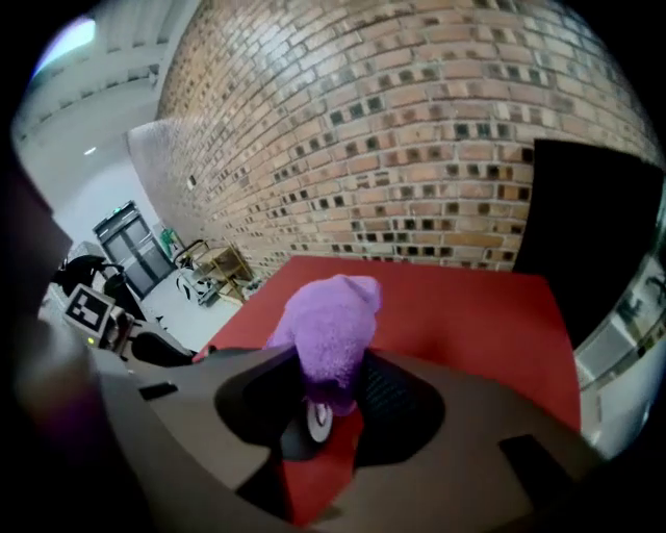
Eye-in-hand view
Operator: the spot at pixel column 208, row 281 further than 300 cm from cam
Reply YES or NO.
Robot: NO
Operator: Estimate the distance between the camera and the spot at pixel column 224, row 184.
Robot: 93.8 cm
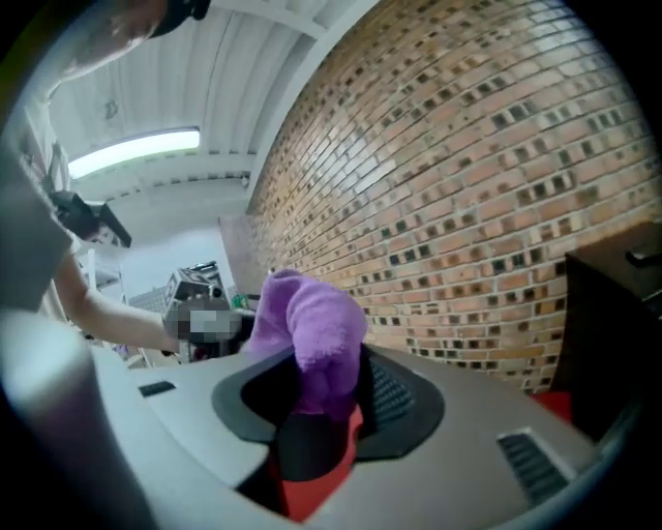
Operator: the spot at pixel column 312, row 388 further than 4 cm from cam
Reply YES or NO.
Robot: YES
Operator: Estimate the distance between the camera and the spot at pixel column 230, row 149.
Robot: 144.8 cm
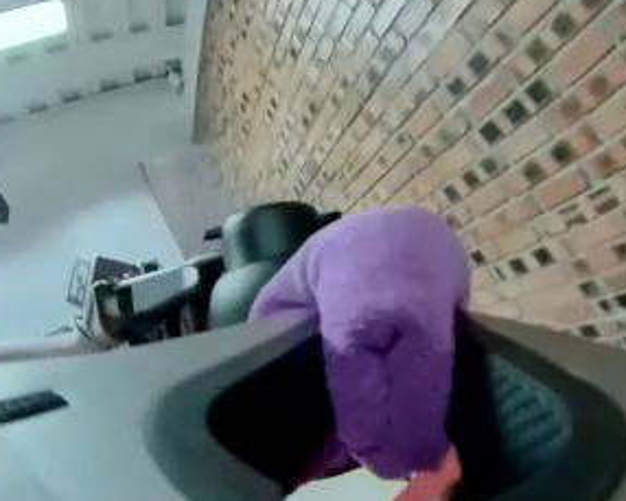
Operator: the spot at pixel column 276, row 156 further than 260 cm from cam
Reply YES or NO.
Robot: NO
Operator: Estimate the distance between the camera and the spot at pixel column 329, row 108.
Robot: 96.4 cm
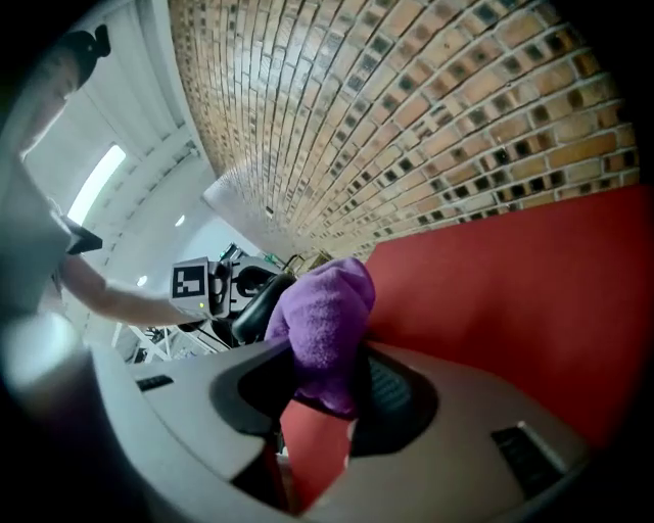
Operator: the spot at pixel column 312, row 212 further than 280 cm from cam
Reply YES or NO.
Robot: NO
Operator: Estimate the distance between the camera and the spot at pixel column 441, row 325.
Robot: 18.4 cm
